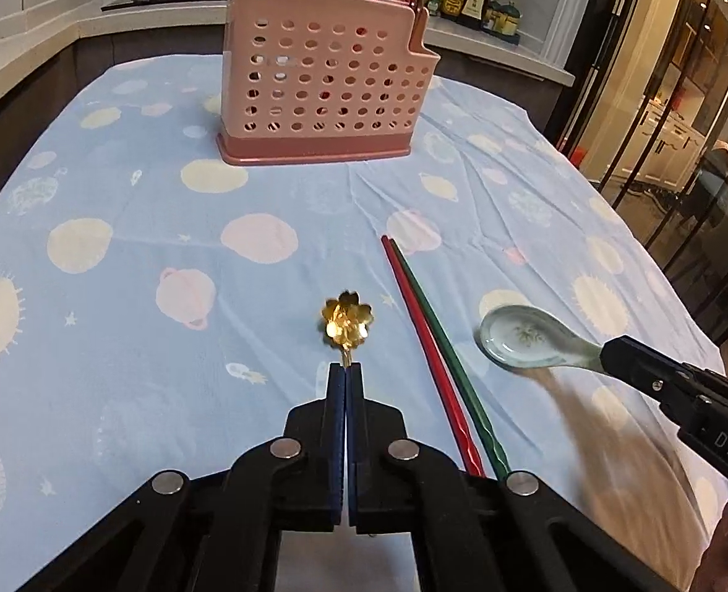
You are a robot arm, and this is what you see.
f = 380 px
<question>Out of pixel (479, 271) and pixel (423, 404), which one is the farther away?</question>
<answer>Pixel (479, 271)</answer>
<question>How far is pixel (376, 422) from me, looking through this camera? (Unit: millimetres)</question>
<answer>97 mm</answer>
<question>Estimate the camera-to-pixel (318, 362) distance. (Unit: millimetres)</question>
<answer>188 mm</answer>
